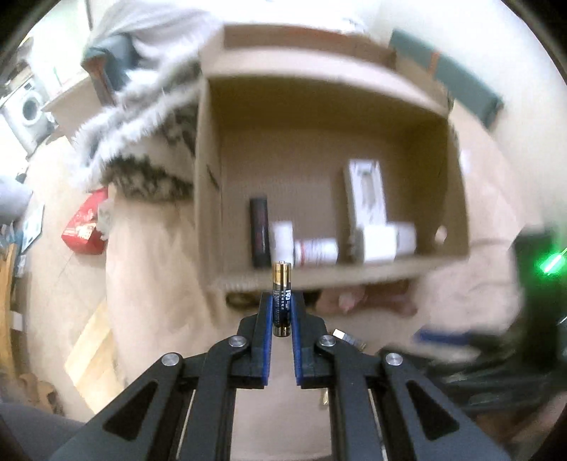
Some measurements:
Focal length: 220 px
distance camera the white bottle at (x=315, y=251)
About 247 millimetres from the camera.
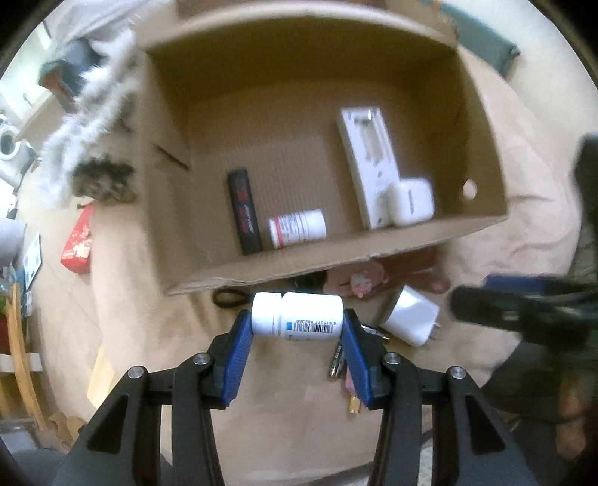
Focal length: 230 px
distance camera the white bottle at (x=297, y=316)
About 110 millimetres from the camera.
